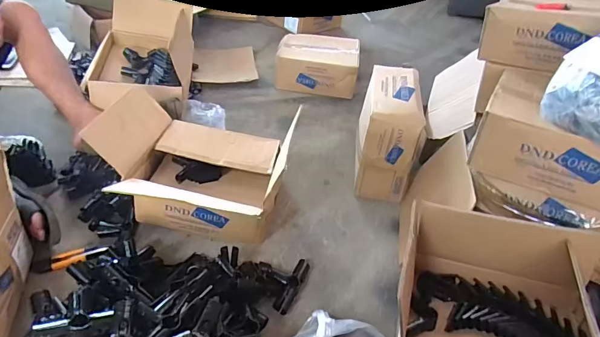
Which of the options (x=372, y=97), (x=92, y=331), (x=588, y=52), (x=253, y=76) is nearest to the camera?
(x=92, y=331)

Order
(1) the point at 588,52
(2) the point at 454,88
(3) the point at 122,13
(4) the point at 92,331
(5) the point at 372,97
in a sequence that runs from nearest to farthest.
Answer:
(4) the point at 92,331 < (1) the point at 588,52 < (5) the point at 372,97 < (2) the point at 454,88 < (3) the point at 122,13

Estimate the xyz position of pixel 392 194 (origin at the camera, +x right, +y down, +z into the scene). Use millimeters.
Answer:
(269, 76, 1125)

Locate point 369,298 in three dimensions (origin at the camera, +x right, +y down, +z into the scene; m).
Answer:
(0.162, 0.302, 0.899)

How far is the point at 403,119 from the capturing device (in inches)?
38.84

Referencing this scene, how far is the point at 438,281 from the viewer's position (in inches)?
31.99

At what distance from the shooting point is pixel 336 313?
0.87m

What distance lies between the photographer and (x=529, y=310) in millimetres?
740

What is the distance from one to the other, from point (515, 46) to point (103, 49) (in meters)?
1.29

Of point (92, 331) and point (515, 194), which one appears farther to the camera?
point (515, 194)

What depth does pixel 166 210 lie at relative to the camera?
930mm

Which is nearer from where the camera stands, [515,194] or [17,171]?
[515,194]

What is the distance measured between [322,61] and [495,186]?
90.6 centimetres

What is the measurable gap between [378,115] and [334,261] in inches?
15.22

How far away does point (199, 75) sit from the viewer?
5.332 feet

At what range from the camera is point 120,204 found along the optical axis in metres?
0.95

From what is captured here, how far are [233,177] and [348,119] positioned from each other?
0.59 meters

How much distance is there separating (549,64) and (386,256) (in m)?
0.61

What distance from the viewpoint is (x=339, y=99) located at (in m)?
1.59

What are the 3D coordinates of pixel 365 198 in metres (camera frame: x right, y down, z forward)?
(0.194, 0.091, 1.158)

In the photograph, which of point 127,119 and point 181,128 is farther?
point 181,128

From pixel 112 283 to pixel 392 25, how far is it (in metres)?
2.15

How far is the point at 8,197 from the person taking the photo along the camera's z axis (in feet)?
2.67
